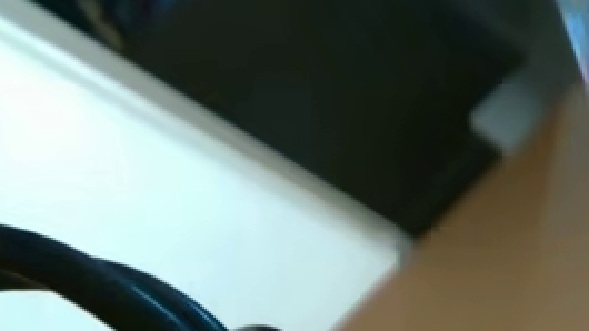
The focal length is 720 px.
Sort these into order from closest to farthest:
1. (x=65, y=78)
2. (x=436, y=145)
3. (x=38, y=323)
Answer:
1. (x=65, y=78)
2. (x=38, y=323)
3. (x=436, y=145)

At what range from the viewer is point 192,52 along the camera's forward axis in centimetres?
84.8

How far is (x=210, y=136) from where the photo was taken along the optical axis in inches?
29.84

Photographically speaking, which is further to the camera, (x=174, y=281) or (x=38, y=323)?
(x=174, y=281)

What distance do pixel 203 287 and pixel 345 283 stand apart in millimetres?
312

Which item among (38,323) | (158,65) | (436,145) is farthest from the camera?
(436,145)

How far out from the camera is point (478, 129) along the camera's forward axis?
1259 millimetres

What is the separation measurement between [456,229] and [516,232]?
0.320 feet

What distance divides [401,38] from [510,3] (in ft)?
0.751

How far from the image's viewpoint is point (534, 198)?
3.765 ft

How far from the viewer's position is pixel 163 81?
2.687ft

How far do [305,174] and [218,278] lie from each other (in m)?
0.190

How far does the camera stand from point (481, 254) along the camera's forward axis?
116.1 centimetres

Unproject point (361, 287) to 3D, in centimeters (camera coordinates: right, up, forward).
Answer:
(11.1, -20.4, 119.8)

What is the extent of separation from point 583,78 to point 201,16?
0.688 m

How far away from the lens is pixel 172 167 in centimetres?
74.5

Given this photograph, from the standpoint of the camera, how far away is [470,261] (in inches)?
45.87

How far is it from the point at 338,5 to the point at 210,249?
1.180 ft

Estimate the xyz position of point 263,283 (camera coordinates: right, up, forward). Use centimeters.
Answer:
(-4.3, -16.4, 99.7)

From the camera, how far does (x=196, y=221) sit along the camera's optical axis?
823 mm

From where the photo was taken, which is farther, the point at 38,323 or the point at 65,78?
the point at 38,323

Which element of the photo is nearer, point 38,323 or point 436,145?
point 38,323

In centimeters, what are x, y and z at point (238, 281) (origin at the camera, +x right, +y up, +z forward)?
(-7.4, -15.4, 95.7)
